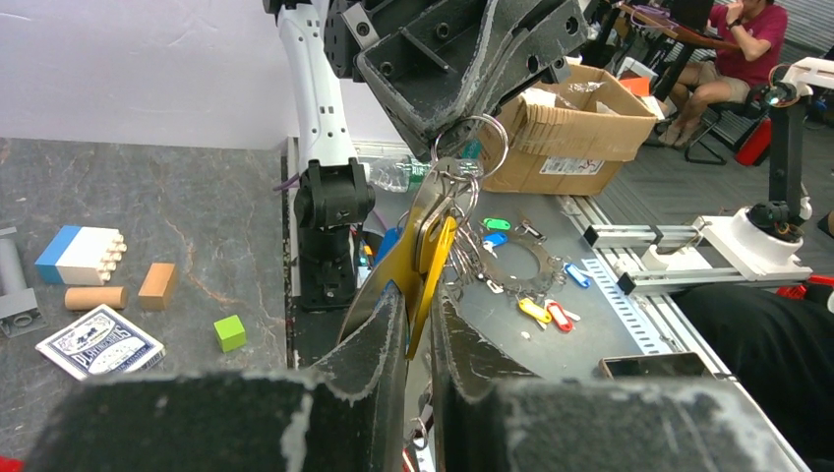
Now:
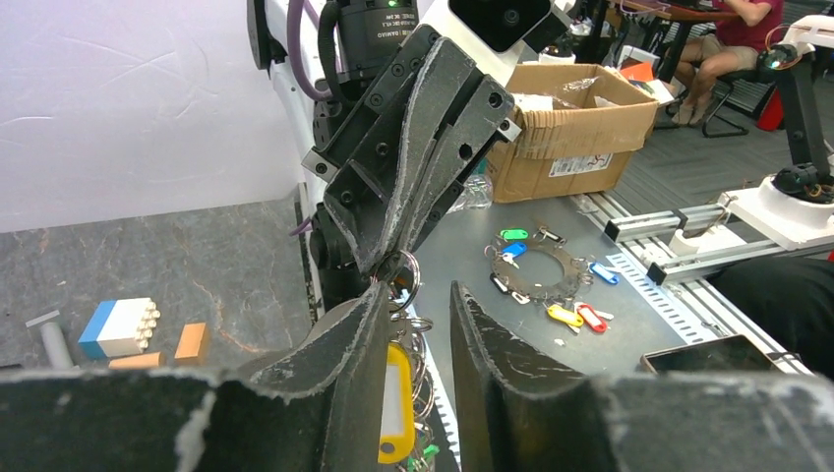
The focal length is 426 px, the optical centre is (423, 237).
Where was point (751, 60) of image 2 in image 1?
[742, 94]
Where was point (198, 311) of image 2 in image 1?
[167, 251]
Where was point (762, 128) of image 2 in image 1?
[739, 161]
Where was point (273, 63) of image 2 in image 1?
[284, 8]
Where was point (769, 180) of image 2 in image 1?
[744, 211]
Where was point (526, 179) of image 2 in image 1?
[517, 172]
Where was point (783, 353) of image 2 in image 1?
[728, 374]
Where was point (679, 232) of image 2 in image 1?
[652, 247]
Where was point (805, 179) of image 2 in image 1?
[777, 216]
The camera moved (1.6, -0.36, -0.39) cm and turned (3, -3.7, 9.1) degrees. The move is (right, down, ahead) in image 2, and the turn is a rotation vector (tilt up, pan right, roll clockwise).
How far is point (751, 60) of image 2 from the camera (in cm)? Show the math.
Match in image 1: (742, 94)
Lens distortion: small
With the camera's turn undone = (742, 94) rotated by (-3, 3.7, -9.1) degrees = (754, 60)
Disparity in x = 754 - 751 = 3 px, too small to triangulate
Estimated depth ~ 282.3 cm
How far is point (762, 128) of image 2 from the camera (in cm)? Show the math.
Match in image 1: (739, 161)
Lens distortion: small
With the camera's turn undone = (739, 161) rotated by (-3, 3.7, -9.1) degrees = (765, 127)
Disparity in x = 765 - 762 = 3 px, too small to triangulate
Estimated depth ~ 340.0 cm
